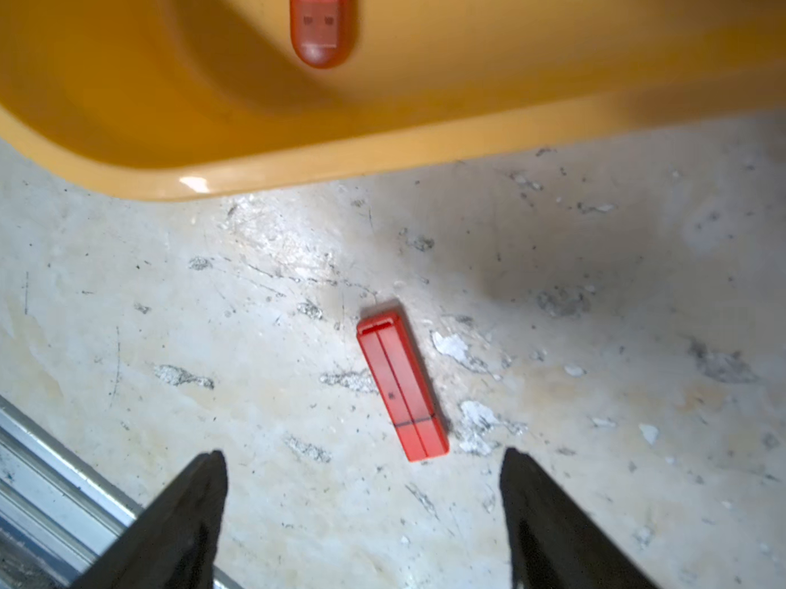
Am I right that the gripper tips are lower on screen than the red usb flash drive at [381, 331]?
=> Yes
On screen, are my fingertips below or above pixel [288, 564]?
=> Above
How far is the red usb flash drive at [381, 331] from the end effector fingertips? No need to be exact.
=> Approx. 0.05 m
